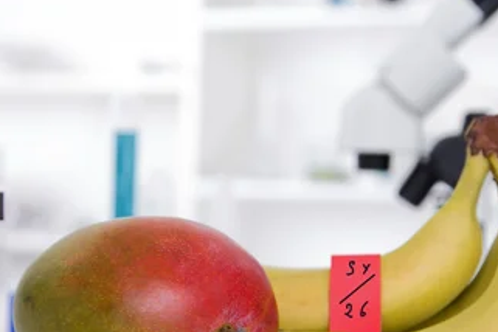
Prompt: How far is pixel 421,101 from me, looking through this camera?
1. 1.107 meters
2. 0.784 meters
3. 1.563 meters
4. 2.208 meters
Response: 1

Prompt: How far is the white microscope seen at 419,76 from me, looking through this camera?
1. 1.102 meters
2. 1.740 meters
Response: 1

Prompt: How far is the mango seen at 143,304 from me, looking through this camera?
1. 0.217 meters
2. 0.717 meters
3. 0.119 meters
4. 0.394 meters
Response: 2

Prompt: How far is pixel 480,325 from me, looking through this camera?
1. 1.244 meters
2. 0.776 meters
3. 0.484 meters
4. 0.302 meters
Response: 2

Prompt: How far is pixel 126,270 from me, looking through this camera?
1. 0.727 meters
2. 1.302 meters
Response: 1

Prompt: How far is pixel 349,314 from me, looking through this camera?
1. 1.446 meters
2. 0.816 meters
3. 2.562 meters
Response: 2

